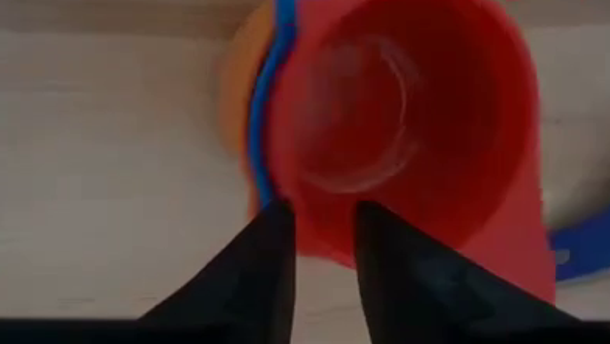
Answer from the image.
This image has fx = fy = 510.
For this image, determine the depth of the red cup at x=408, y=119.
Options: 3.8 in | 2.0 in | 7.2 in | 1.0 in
7.2 in
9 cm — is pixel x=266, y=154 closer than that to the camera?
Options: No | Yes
No
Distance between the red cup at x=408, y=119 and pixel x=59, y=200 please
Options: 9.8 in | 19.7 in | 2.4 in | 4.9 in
4.9 in
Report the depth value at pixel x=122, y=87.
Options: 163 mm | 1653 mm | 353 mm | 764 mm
163 mm
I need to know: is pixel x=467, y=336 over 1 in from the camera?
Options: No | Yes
Yes
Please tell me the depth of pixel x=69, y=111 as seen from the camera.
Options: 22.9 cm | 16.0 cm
16.0 cm
